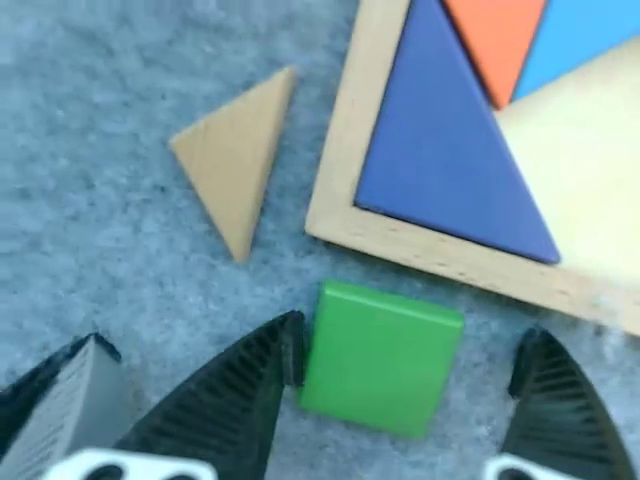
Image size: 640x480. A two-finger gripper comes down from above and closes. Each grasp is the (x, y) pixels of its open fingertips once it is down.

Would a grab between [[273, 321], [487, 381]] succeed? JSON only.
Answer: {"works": true}

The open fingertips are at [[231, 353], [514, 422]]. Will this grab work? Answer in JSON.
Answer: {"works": true}

